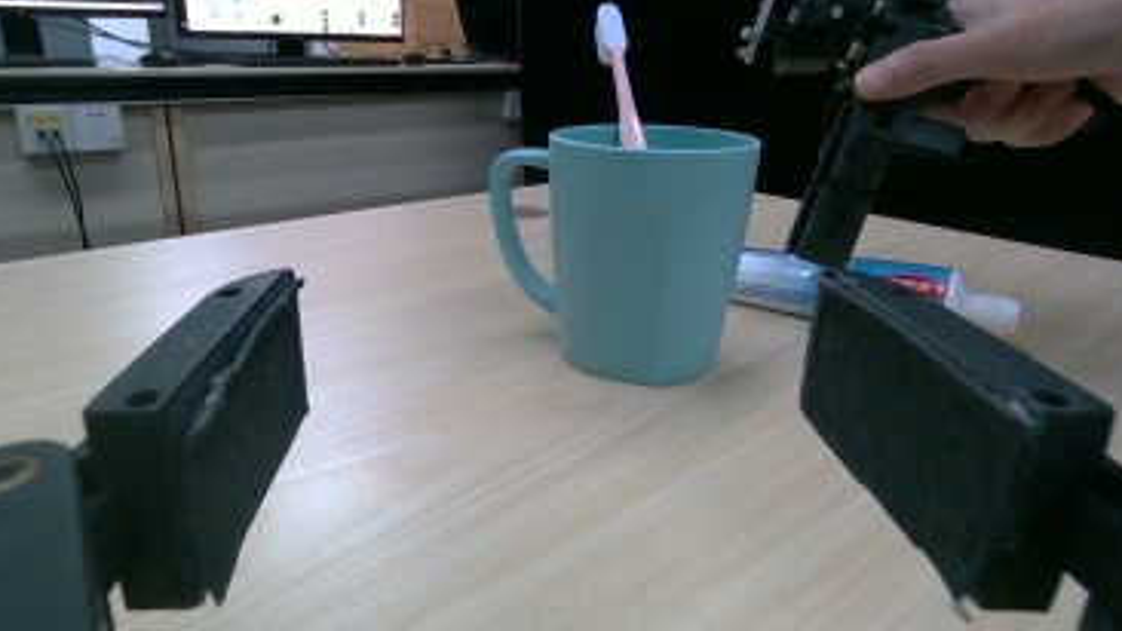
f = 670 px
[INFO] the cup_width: 11 cm
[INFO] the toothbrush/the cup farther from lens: the toothbrush
